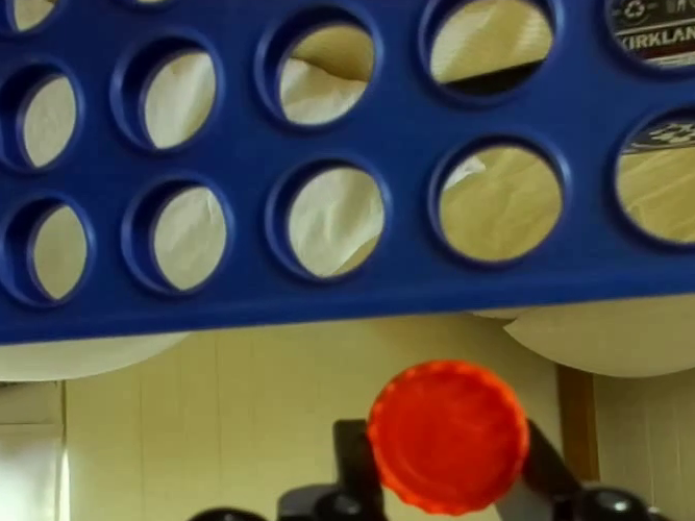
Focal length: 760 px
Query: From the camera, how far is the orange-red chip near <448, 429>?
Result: 5.9 inches
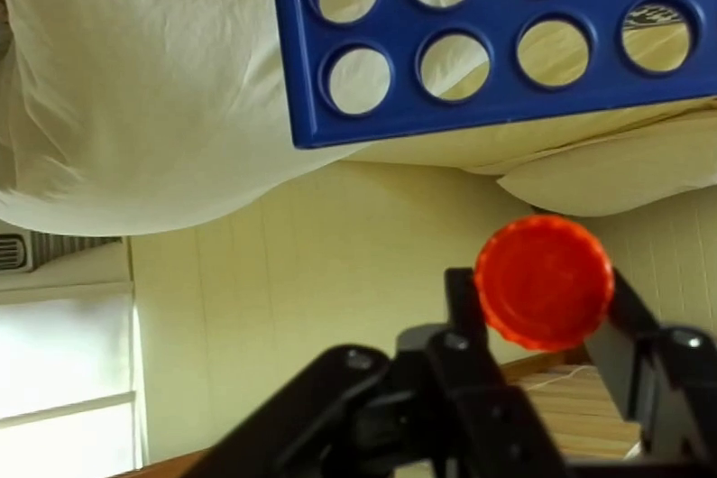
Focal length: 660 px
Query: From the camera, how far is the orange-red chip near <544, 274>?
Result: 5.9 inches
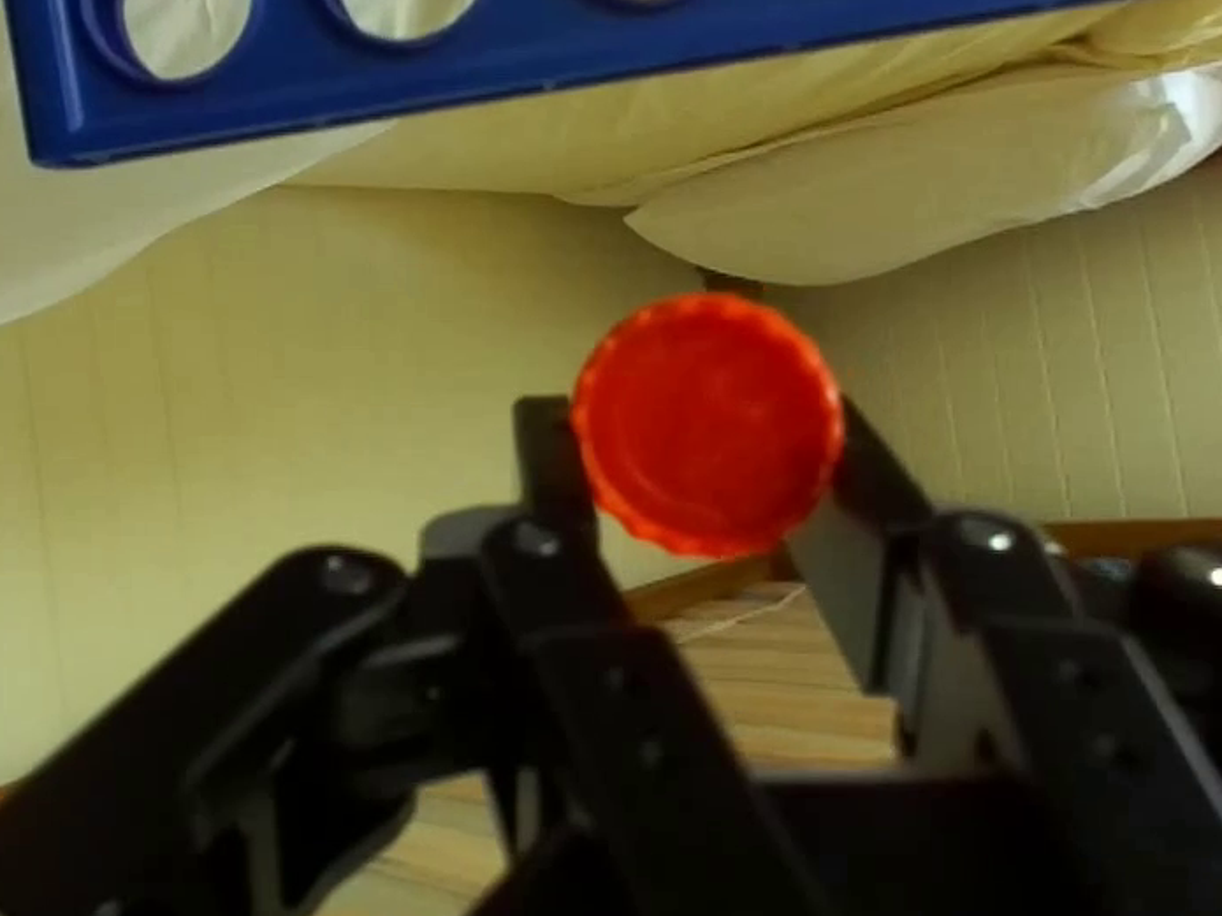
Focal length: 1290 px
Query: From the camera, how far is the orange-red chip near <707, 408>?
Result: 5.9 inches
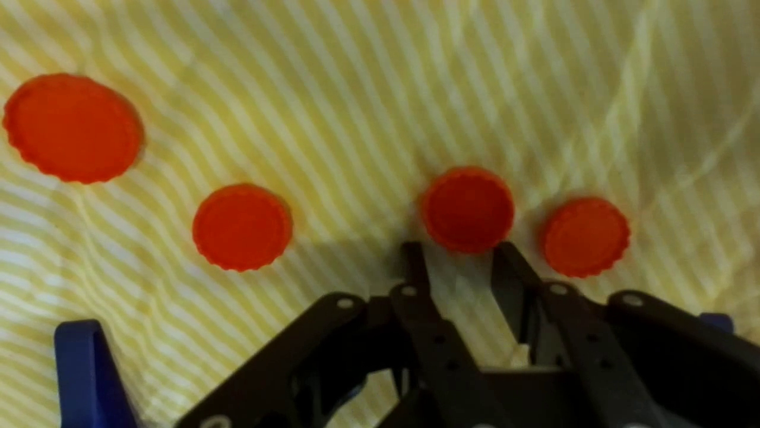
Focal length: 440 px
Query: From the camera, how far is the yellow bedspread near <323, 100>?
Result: 5.3 inches
